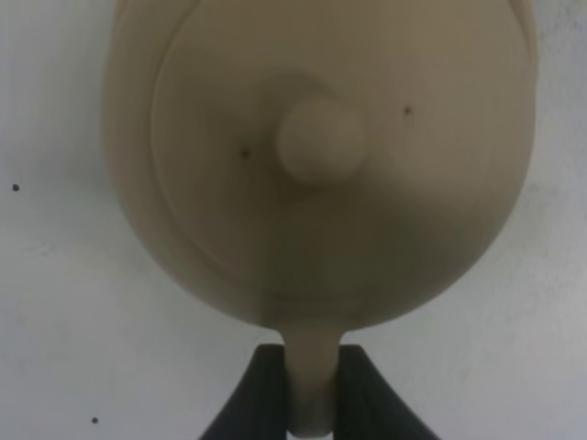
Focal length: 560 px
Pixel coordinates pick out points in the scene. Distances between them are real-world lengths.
Measured point to point, point (193,362) and point (359,342) are 60 millimeters apart.
From point (415,361) to point (177,383) it is 85 millimeters.
Seen from the camera, point (415,361) lies at a depth of 186 millimeters.
From the viewpoint of this photo, point (97,37) is 166 millimeters away.
Looking through the camera, point (552,397) is about 183 millimeters away.
The distance from the camera to point (193,362) is 200 millimeters.
